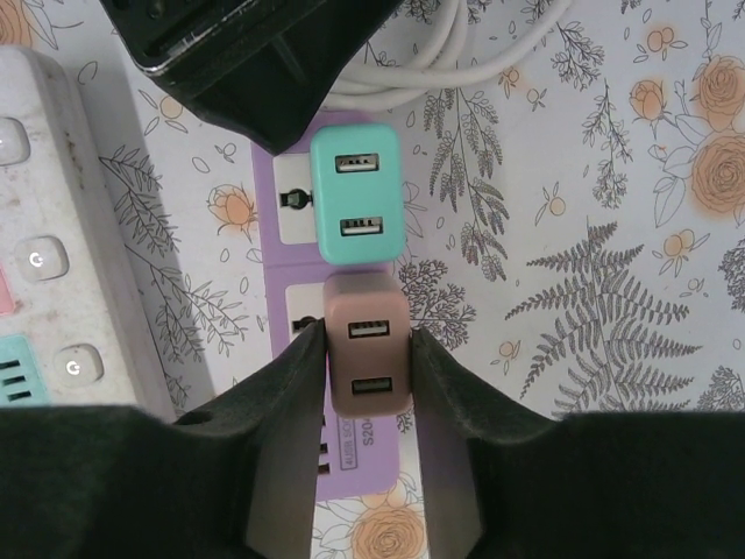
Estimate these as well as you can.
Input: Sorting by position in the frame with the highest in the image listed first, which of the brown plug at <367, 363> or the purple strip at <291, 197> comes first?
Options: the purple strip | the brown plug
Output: the purple strip
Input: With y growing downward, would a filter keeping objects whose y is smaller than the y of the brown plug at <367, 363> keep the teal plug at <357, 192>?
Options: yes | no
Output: yes
